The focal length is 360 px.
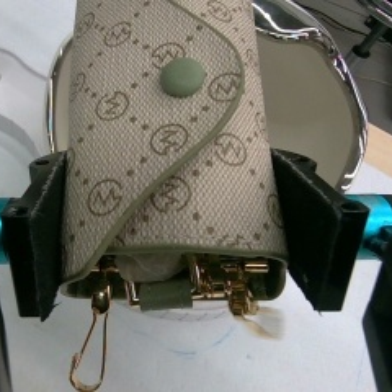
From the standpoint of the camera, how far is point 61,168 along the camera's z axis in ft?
0.298

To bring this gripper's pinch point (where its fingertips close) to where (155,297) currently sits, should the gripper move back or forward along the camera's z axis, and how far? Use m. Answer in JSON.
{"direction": "back", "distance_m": 0.026}

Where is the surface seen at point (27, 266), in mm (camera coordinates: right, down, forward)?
(-36, 15, 72)

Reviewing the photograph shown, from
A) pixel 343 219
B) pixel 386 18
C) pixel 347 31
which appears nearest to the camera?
pixel 343 219

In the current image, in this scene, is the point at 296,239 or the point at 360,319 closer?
the point at 296,239

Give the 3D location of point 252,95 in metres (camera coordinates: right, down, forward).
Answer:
(0.014, -0.027, 0.097)

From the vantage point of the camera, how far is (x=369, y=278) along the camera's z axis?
0.805 ft

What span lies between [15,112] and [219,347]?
17.9 cm

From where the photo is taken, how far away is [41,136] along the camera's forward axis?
0.200 meters

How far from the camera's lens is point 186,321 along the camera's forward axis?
0.619 ft

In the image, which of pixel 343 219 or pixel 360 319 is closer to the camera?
pixel 343 219

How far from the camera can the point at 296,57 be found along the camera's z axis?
160mm

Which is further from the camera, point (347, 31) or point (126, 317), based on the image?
point (347, 31)

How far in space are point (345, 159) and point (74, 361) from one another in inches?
5.76

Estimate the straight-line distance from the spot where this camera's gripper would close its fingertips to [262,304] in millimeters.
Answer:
122

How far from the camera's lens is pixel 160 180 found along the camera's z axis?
82 mm

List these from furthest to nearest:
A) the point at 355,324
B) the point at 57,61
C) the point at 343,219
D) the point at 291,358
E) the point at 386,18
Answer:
the point at 386,18 > the point at 355,324 > the point at 291,358 > the point at 57,61 > the point at 343,219

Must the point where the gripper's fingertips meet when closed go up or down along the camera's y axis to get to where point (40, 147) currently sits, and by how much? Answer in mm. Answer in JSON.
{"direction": "up", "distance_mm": 35}

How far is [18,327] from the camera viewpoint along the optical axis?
0.159m

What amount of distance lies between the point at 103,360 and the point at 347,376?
131mm

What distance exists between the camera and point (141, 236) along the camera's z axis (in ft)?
0.264

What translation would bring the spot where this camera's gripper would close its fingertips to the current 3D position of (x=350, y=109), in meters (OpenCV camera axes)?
(0.070, -0.041, 0.041)

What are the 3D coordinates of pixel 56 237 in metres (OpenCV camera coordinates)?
(-0.034, 0.010, 0.083)

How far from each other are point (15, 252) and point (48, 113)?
3.16 inches

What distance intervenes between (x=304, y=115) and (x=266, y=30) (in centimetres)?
5.7

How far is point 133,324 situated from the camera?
17.8 cm

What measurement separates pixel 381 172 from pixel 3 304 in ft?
0.931
